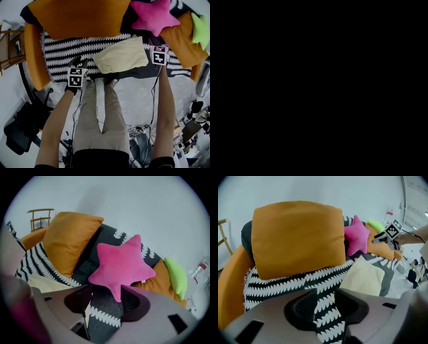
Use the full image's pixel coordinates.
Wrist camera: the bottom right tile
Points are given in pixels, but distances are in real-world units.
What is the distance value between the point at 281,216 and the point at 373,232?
2.829 ft

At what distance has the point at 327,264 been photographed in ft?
0.94

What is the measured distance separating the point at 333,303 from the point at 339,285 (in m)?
0.09

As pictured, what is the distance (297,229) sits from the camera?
8.09 inches

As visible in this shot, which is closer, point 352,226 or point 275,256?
point 275,256

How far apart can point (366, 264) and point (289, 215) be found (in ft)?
1.82

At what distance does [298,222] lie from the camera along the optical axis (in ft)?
0.67

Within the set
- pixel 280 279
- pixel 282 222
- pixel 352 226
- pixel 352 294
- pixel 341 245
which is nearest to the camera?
pixel 352 294

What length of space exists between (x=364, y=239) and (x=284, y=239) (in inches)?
22.40

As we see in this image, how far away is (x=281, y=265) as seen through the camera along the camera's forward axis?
8.22 inches

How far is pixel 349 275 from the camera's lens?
11.73 inches

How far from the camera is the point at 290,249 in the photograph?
0.21m

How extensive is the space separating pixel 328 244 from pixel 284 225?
0.21m

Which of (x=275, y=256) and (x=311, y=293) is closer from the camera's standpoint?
(x=311, y=293)

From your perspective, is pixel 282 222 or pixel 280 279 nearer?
pixel 282 222

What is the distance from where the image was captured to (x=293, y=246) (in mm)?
211

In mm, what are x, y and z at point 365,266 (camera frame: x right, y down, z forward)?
(310, 44, 345)

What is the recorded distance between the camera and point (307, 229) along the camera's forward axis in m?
0.22

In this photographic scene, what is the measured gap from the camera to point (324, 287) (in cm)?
23.8

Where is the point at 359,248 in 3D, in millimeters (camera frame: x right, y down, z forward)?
(328, -109, 447)

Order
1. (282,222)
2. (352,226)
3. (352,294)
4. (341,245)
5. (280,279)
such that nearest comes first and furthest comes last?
(352,294)
(282,222)
(280,279)
(341,245)
(352,226)

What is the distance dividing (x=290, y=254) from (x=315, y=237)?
0.416 feet

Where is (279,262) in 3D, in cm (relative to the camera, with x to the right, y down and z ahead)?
(-18.4, 0.9, 20.3)
